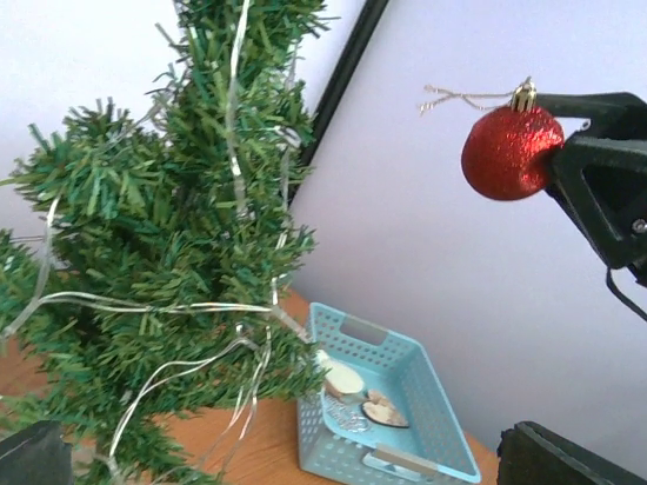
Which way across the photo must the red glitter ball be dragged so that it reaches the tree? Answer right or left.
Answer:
left
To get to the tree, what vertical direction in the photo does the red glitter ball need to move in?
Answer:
down
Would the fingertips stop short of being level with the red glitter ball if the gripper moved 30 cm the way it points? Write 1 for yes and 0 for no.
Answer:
0
